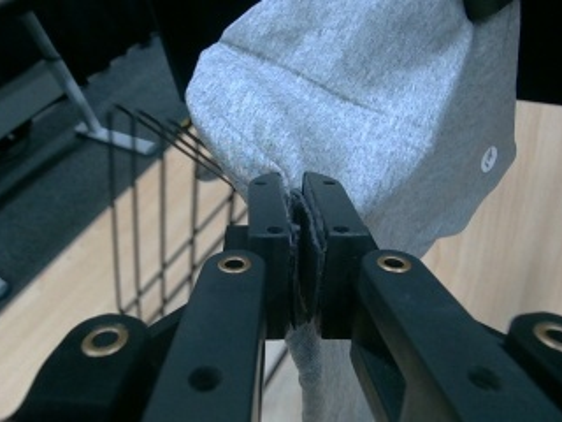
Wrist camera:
more distant: the spot at (90,164) or the grey fabric seen at (367,97):
spot at (90,164)
point-to-point distance the spot at (457,313)–the spot at (46,299) (cm):
43.8
